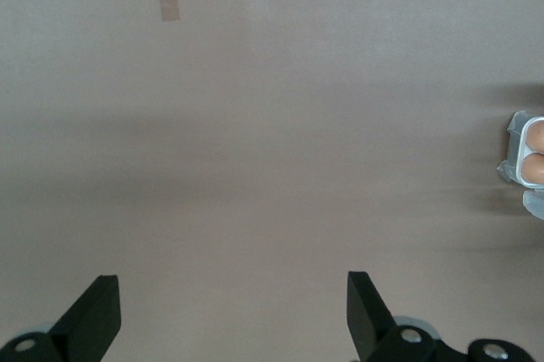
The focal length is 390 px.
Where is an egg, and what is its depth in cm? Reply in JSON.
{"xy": [539, 170], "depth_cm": 50.7}
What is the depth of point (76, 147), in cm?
54.1
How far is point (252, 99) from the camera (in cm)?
53.1
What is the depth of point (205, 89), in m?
0.528
